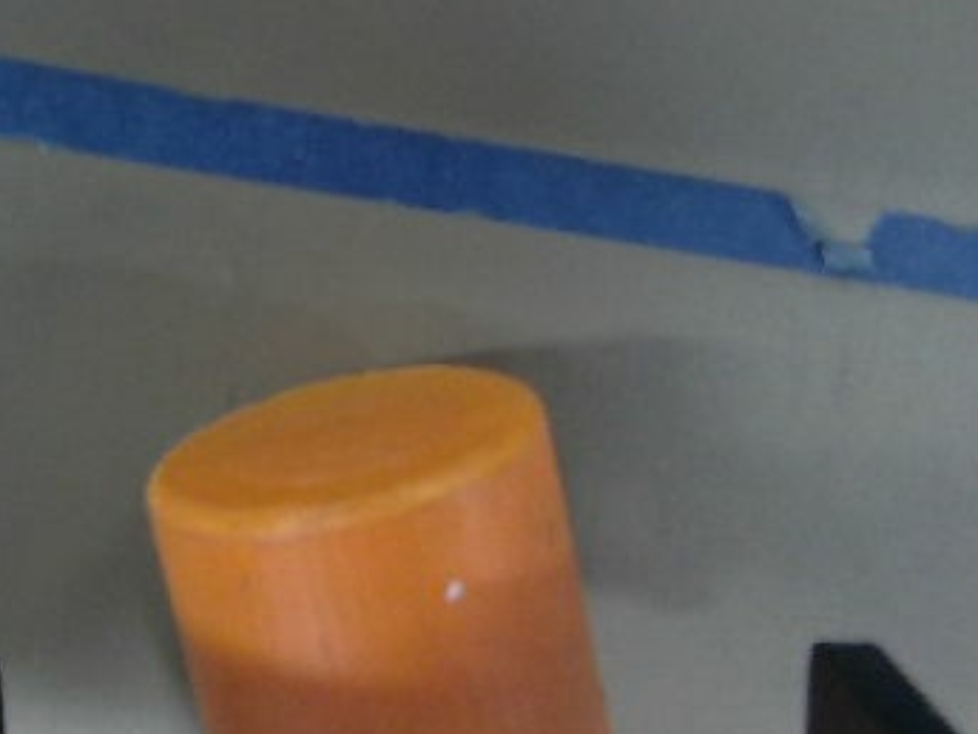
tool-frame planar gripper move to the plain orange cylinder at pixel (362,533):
0.01 m to the left; 0.03 m up
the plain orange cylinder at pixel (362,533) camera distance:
0.13 m
